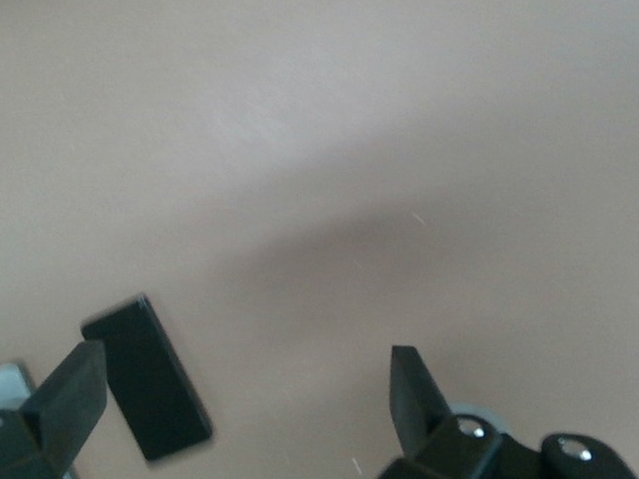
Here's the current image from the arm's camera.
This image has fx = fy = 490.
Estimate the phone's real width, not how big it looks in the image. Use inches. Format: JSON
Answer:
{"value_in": 3}
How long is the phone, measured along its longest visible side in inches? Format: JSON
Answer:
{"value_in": 6}
